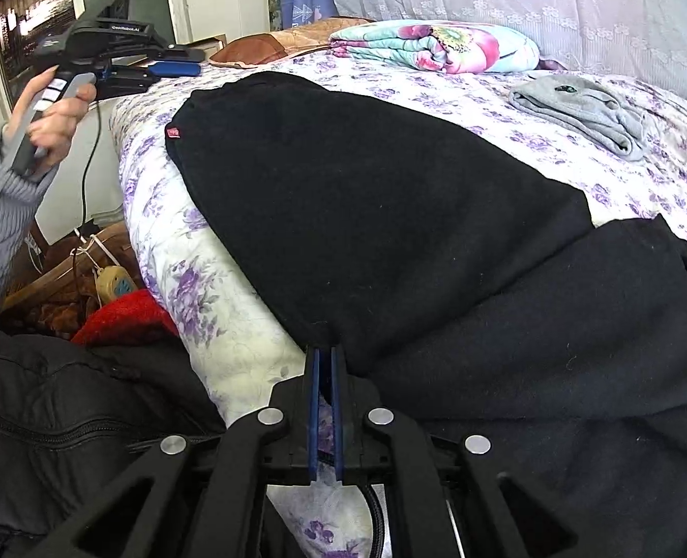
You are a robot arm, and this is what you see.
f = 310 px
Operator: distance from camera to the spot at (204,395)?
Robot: about 20.3 centimetres
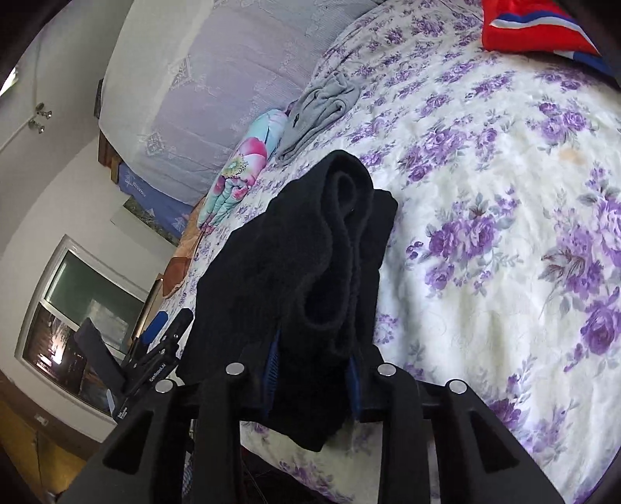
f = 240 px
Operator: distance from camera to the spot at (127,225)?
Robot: about 157.5 centimetres
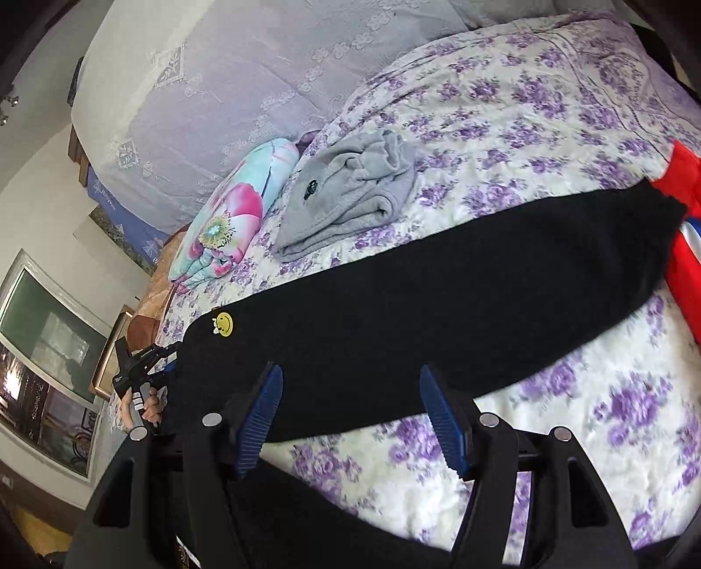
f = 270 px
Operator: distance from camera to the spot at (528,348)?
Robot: about 16.1 centimetres
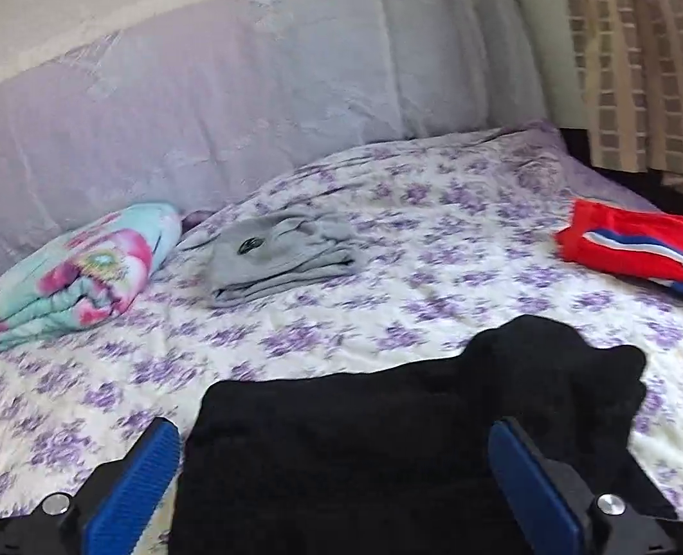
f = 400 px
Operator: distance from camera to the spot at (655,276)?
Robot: about 35.2 centimetres
